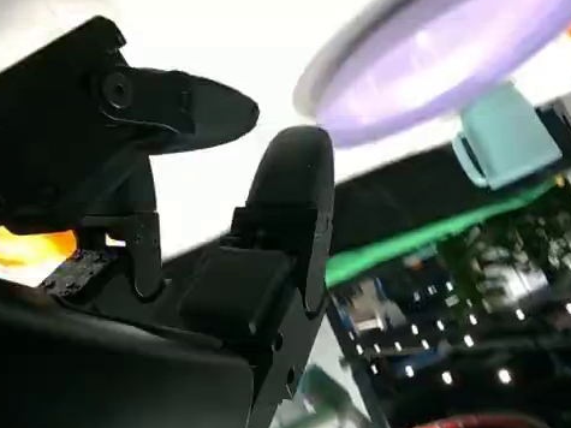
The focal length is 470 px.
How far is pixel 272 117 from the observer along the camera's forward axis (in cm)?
32.3

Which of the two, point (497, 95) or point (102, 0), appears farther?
point (497, 95)

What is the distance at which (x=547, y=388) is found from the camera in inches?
165.77

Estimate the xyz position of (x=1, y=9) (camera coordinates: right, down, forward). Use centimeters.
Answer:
(-10.1, -7.3, 16.6)

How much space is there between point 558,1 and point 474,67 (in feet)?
0.23

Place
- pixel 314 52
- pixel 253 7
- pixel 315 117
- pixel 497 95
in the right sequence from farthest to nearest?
1. pixel 497 95
2. pixel 315 117
3. pixel 314 52
4. pixel 253 7

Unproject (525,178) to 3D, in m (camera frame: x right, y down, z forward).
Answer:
(0.536, -0.078, 1.086)

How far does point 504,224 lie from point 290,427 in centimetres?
355.2

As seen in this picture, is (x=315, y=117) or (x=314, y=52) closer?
(x=314, y=52)

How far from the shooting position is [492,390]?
14.802ft

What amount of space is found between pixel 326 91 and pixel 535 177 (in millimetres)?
947

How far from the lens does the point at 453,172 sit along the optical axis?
106.0cm

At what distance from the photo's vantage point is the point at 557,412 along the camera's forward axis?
4.11 metres

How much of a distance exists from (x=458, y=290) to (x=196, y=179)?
4.35 metres

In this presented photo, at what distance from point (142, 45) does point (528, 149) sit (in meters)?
0.43

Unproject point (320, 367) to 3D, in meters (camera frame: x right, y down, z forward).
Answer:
(0.101, 0.447, 1.353)

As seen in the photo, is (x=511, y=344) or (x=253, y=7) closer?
(x=253, y=7)

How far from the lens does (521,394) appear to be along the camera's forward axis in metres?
4.34

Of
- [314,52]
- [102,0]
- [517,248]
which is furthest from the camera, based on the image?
[517,248]

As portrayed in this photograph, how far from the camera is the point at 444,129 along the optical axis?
60.1 centimetres

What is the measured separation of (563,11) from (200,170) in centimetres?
27.2

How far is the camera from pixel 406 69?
34.9cm

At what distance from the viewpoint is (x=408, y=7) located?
25.1 cm
